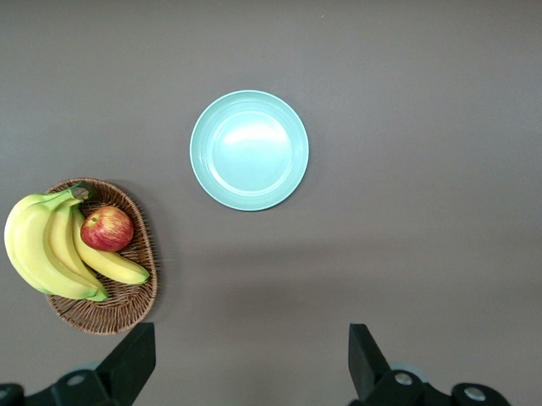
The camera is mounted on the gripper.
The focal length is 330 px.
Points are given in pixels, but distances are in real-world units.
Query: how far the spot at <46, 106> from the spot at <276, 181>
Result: 42.3 centimetres
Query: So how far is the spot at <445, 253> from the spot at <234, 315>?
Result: 39.1 centimetres
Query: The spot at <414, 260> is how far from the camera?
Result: 57.5 centimetres
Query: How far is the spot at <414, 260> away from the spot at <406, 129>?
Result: 22.7 centimetres
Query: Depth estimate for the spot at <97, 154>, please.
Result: 57.3 centimetres
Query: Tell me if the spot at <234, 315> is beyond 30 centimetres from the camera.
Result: yes
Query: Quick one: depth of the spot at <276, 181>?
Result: 56.6 centimetres
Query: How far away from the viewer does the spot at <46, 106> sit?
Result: 56.8 centimetres
